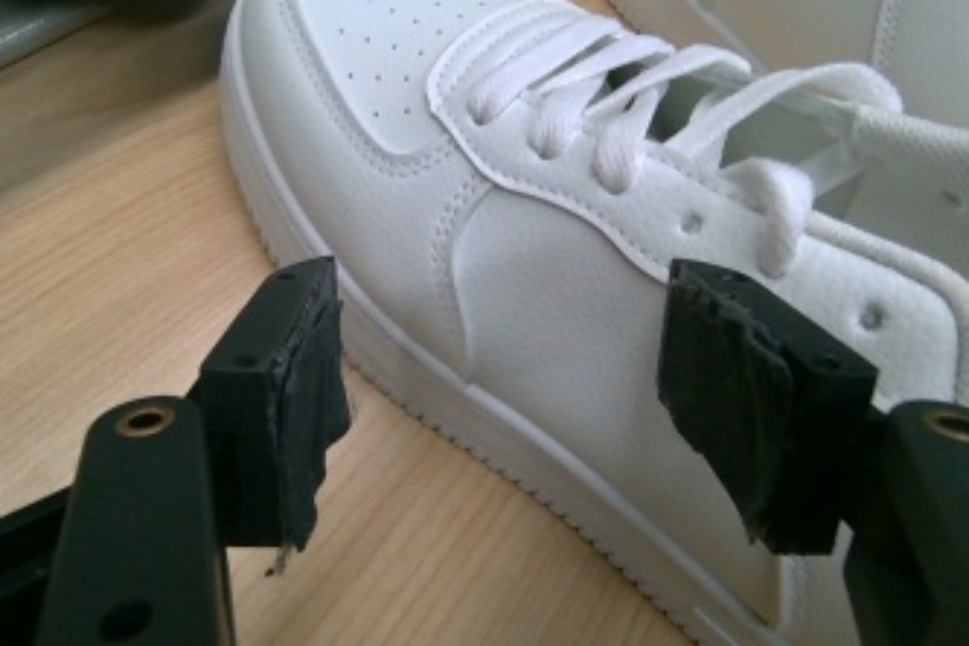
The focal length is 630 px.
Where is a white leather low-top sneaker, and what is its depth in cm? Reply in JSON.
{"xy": [487, 144], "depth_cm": 13.3}
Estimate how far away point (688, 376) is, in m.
0.09
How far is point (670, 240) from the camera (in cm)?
11.6
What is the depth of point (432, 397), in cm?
15.9
